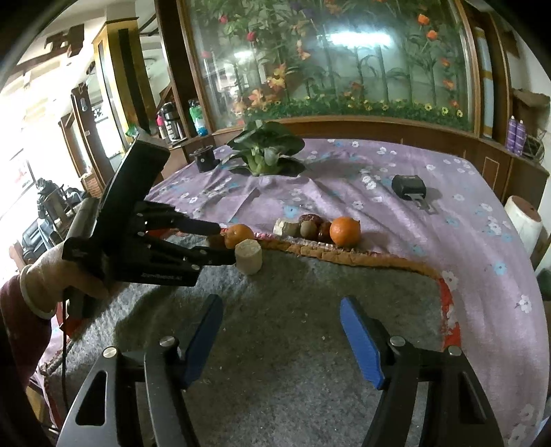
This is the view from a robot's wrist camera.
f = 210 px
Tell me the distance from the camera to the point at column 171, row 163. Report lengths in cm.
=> ~151.5 centimeters
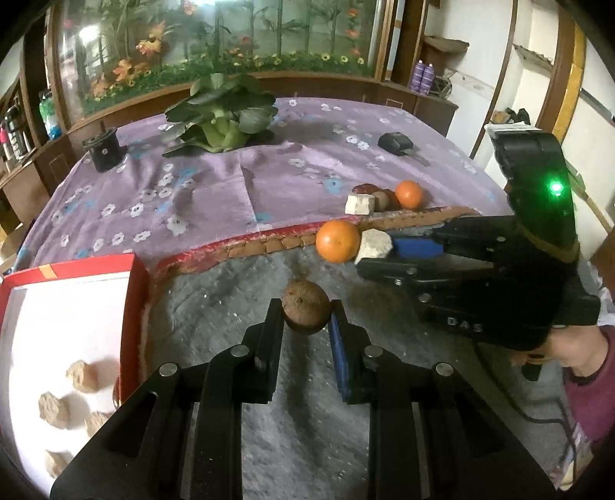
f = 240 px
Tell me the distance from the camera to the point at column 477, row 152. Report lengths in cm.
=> ~100.5 centimeters
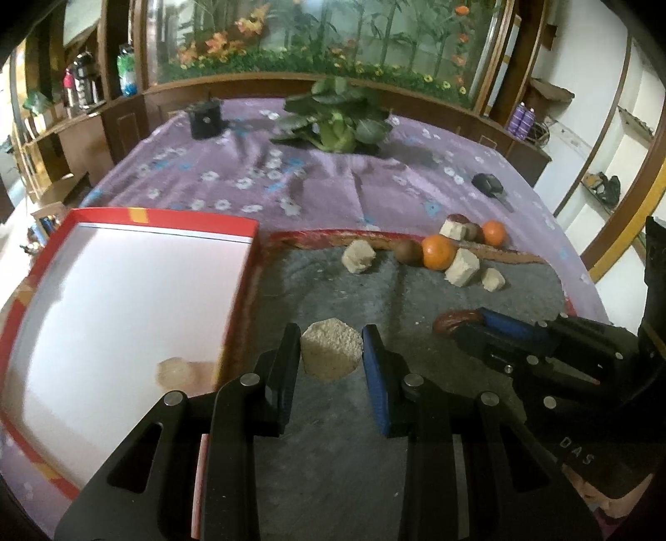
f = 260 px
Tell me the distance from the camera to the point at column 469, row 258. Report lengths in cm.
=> ~21.4 centimeters
